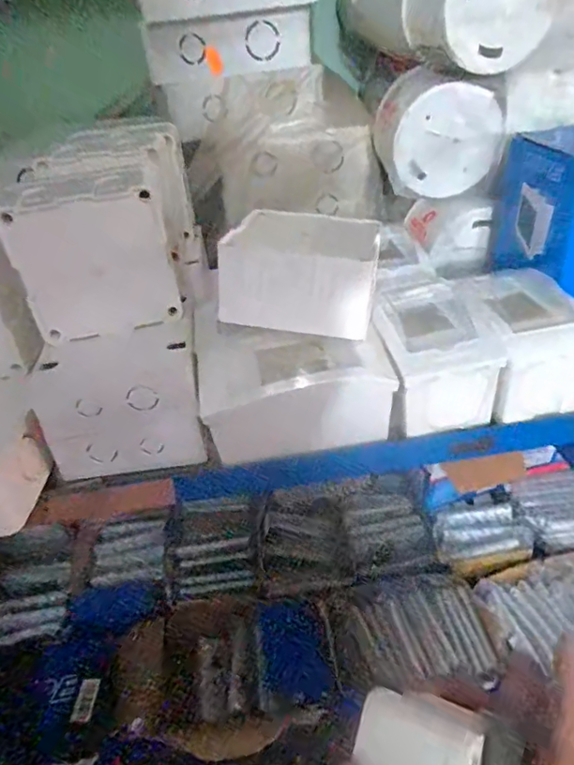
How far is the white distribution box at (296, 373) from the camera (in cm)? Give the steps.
Opposite edges: (197, 381), (398, 381)
Real size ≈ 14.9 cm
Size in the image = 398 − 197 = 201 px
Focal length ≈ 530 px
Depth = focal length × real size ÷ size in the image = 530 × 14.9 ÷ 201 = 39.3 cm
